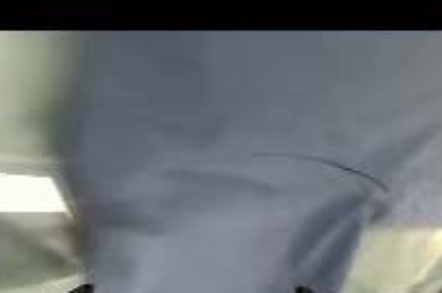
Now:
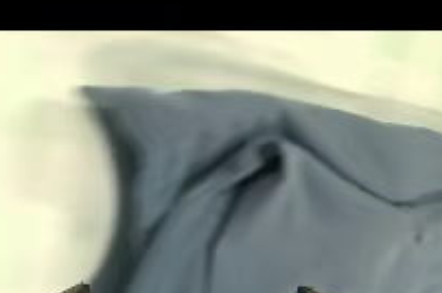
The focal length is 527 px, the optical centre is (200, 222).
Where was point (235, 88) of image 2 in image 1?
out of view
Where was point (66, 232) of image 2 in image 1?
out of view
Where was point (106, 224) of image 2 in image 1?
out of view
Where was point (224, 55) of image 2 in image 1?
out of view
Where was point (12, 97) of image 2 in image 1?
out of view
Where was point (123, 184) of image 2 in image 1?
out of view
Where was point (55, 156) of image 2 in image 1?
out of view
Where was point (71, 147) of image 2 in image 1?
out of view
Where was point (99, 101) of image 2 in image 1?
out of view
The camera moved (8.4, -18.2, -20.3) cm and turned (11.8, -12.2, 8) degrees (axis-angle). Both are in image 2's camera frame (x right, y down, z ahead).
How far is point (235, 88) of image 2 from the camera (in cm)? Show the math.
Match in image 1: out of view, so can't triangulate
Depth ~ 27.8 cm
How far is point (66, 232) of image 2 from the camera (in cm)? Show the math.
Match in image 1: out of view, so can't triangulate
Depth ~ 25.8 cm
